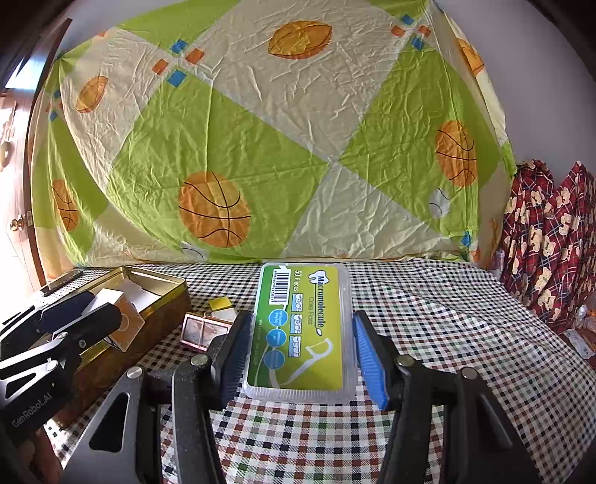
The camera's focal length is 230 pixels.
* **the surface at 263,321 → the surface at 294,376 length:** 32 millimeters
* **Euclidean the basketball-print bedsheet at 283,149–the checked tablecloth at 446,317:** 397 millimeters
* **measured depth of the basketball-print bedsheet at 283,149:** 396 millimeters
* **camera distance difference the checked tablecloth at 446,317 vs the surface at 342,385:** 189 millimeters
* **the surface at 368,344 / the surface at 302,420 distance:** 124 millimeters
* **distance from camera to the surface at 263,321:** 110 millimeters
* **the surface at 294,376 distance to camera:** 92 millimeters
